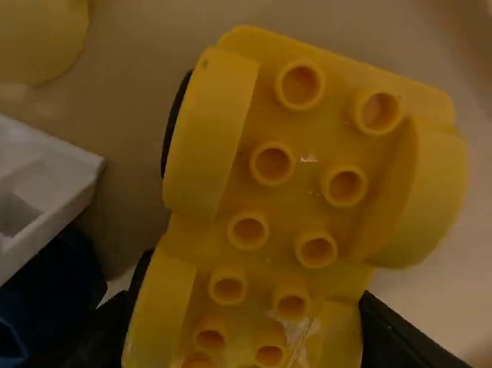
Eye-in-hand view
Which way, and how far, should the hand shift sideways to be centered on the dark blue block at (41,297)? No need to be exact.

0.05 meters to the left

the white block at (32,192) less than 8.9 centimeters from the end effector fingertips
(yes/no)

yes

